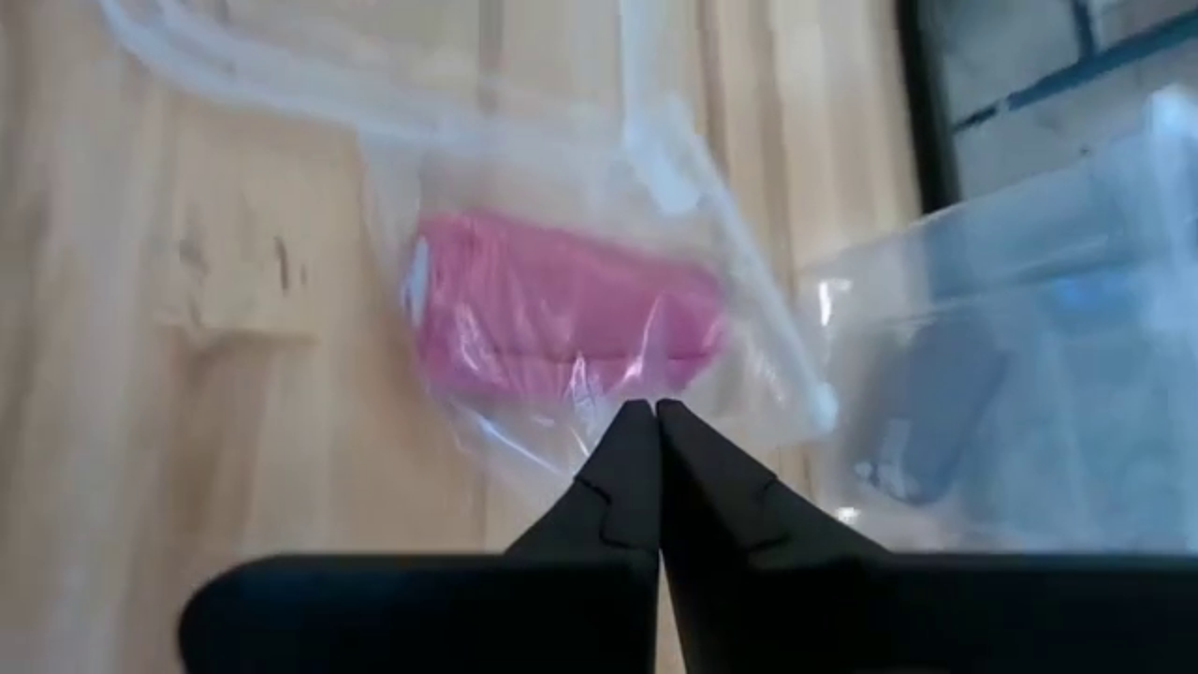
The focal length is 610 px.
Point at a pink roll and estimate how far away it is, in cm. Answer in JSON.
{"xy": [558, 317], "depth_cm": 18.6}
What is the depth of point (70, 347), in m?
0.143
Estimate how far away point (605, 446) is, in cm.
8.5
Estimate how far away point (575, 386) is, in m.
0.187
